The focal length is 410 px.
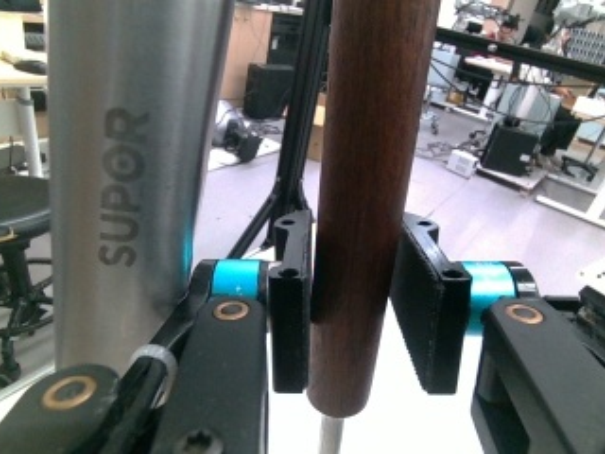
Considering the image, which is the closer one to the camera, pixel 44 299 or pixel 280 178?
pixel 44 299

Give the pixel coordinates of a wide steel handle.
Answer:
[133, 159]

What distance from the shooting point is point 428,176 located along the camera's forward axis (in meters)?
3.002

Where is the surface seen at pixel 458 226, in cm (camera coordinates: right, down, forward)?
(91.9, -0.5, 239.3)

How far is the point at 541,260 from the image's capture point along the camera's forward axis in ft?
7.285

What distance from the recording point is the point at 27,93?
1594 mm

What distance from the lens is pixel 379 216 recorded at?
0.281 feet

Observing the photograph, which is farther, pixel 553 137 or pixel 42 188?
pixel 553 137

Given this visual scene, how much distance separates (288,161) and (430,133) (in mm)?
2858

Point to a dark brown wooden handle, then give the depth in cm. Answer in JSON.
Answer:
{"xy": [369, 190], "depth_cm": 8.2}

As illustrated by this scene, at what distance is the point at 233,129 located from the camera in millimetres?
2589

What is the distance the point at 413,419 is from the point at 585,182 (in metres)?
3.928

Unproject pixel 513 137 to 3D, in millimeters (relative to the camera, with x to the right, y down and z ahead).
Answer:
(1580, -673, 3024)

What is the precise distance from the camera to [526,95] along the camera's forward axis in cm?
308.2

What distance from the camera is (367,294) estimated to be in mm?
94

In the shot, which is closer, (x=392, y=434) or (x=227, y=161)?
(x=392, y=434)

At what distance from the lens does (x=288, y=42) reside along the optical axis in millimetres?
3588

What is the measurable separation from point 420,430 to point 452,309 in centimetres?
43.9

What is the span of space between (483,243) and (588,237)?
3.041 ft
